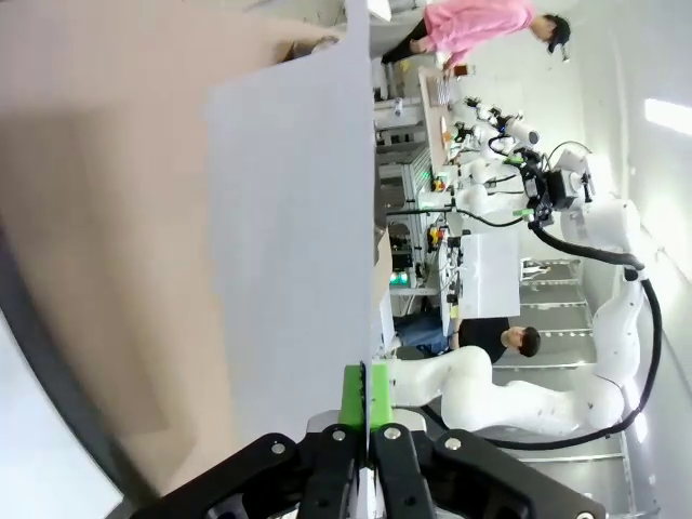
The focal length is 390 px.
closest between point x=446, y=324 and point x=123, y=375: point x=123, y=375
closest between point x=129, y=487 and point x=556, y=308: point x=129, y=487
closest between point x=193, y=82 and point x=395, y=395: point x=193, y=82
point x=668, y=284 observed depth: 2433 mm
